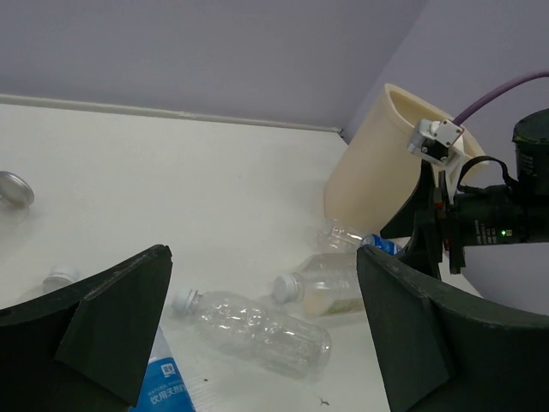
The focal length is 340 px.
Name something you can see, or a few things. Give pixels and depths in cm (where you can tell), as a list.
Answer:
- cream bin [377,172]: 60.5 cm
- ribbed bottle [330,287]: 58.5 cm
- label-less bottle [258,324]: 47.6 cm
- blue band [383,245]

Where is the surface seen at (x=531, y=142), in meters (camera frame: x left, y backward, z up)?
(-0.203, -0.265, 0.054)

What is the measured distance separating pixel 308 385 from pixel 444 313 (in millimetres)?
427

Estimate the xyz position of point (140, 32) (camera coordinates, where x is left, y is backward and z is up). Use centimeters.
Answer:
(25.8, -62.7, 33.7)

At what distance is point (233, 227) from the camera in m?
0.588

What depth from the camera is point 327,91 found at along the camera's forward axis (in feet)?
3.153

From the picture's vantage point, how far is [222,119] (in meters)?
0.838

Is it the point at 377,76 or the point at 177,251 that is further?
the point at 377,76

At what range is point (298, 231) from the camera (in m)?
0.654

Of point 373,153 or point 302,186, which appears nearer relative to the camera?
point 373,153

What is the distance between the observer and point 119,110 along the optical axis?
27.33 inches

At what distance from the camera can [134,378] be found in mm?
111

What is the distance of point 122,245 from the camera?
1.544 ft

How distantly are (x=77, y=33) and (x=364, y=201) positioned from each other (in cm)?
60.0

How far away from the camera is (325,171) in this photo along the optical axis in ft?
2.830

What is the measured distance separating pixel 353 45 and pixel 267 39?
0.258 m

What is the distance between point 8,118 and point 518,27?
1.002m

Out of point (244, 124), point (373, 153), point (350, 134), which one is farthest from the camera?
point (350, 134)
